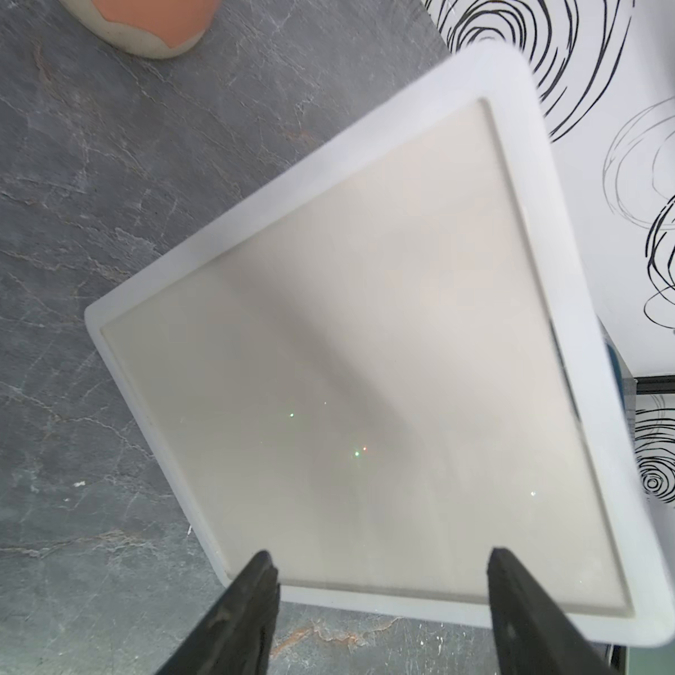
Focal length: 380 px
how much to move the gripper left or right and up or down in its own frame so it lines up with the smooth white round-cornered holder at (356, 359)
The gripper should go 0.3 in left and 0.9 in up.
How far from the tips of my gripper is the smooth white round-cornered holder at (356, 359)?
I'd put it at 2.3 in.
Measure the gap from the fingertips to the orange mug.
Estimated at 10.4 in.
